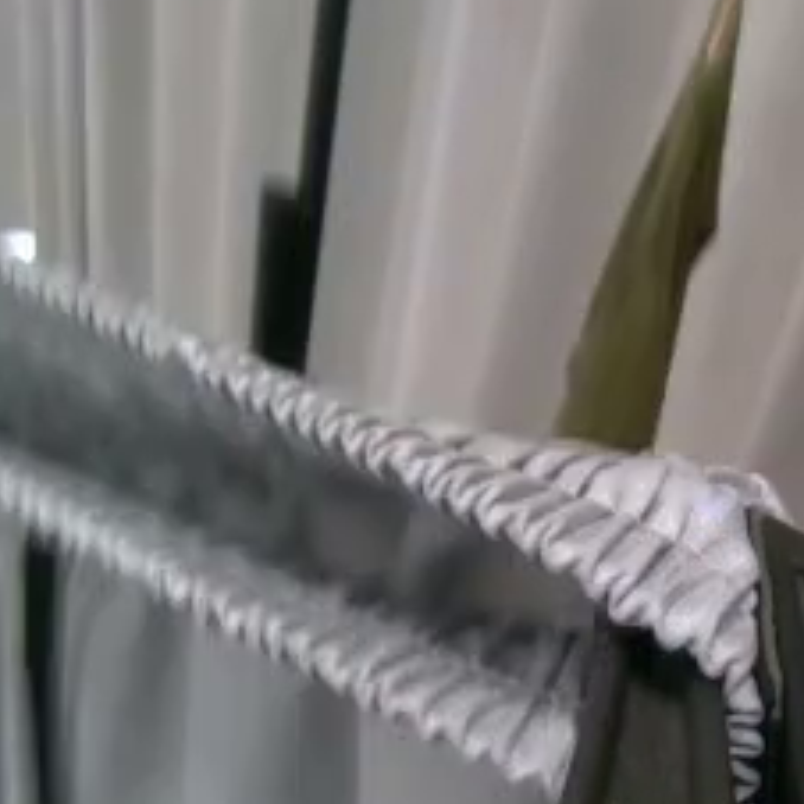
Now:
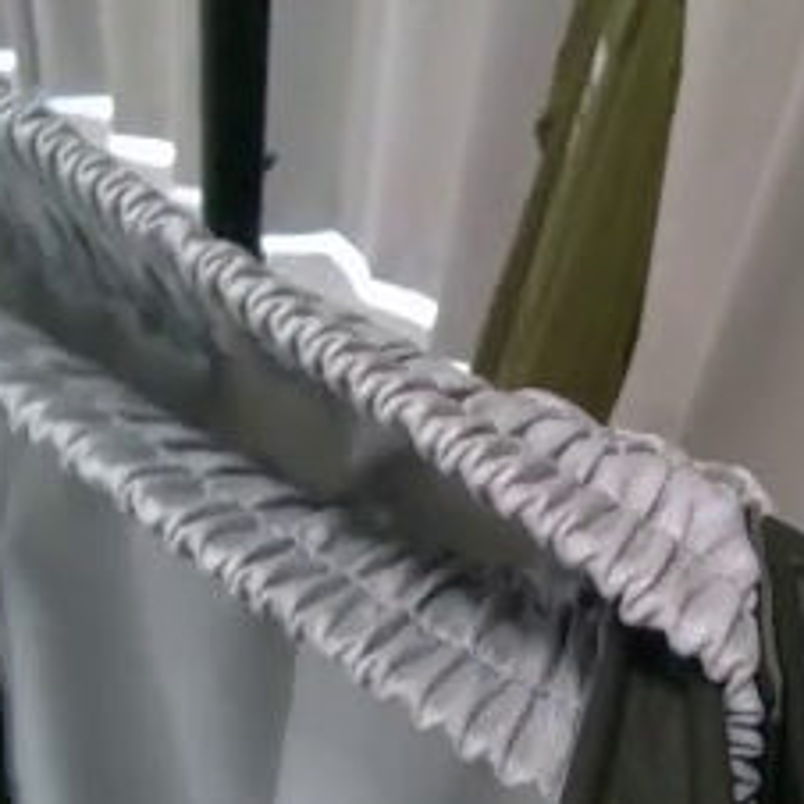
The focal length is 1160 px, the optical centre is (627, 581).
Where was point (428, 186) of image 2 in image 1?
[448, 404]
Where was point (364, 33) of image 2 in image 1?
[394, 268]
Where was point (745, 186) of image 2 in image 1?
[745, 409]
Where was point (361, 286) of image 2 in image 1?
hidden
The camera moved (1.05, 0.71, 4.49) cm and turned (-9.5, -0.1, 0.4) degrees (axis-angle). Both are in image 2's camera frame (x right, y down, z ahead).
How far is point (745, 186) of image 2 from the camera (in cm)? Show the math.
In image 1: (745, 409)
Lens distortion: small
Without the rotation = (745, 409) rotated by (9.5, 0.1, -0.4) degrees = (750, 205)
Disparity in y = 205 - 186 = 19 px
Pixels from centre = 205 - 581 = -376 px
Depth = (focal length × move down - pixels from centre × move ahead) / disparity = (1160 × 0.71 - (-376) × 4.49) / 19 = (823.6 - (-1688.24)) / 19 = 2511.84 / 19 = 132.2 cm
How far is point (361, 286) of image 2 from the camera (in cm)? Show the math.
In image 1: hidden, so can't triangulate
Depth ≈ 173.3 cm
